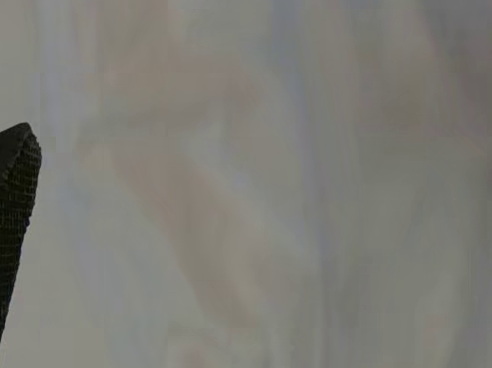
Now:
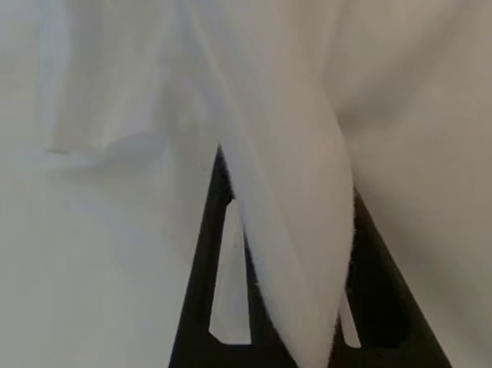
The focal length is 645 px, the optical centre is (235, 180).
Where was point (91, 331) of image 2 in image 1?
[69, 192]
